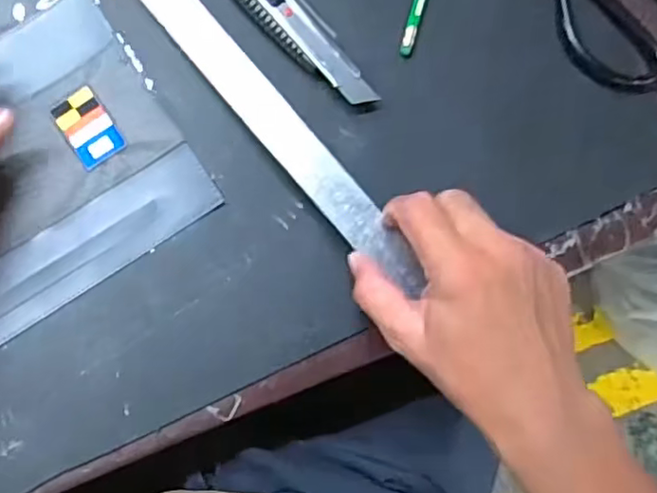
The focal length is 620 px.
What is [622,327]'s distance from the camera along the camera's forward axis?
1.294m

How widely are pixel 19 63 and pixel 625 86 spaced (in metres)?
0.417

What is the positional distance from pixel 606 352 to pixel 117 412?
3.912 feet

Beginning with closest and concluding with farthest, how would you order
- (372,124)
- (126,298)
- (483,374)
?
1. (483,374)
2. (126,298)
3. (372,124)

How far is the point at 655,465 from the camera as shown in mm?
1339

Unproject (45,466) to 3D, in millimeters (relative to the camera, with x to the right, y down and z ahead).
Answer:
(-176, 137, 349)

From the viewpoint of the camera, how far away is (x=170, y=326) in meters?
0.383

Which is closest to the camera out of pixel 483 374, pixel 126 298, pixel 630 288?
pixel 483 374

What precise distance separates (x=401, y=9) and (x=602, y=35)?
0.466ft

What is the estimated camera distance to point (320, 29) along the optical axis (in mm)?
428

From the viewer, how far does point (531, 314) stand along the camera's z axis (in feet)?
1.098

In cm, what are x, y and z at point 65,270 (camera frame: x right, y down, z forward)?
(-16.9, 1.6, 37.0)

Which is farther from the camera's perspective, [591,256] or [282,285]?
[591,256]

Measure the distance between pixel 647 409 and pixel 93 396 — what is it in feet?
4.088

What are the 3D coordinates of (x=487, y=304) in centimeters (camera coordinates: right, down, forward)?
(7.5, 3.0, 32.7)

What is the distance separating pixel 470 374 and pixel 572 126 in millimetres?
223

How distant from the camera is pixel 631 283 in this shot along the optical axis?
49.66 inches

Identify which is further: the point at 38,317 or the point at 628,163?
the point at 628,163

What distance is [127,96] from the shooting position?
1.296ft

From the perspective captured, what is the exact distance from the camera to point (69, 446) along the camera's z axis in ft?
1.161

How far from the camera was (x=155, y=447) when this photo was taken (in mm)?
371

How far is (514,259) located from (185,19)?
25.7cm
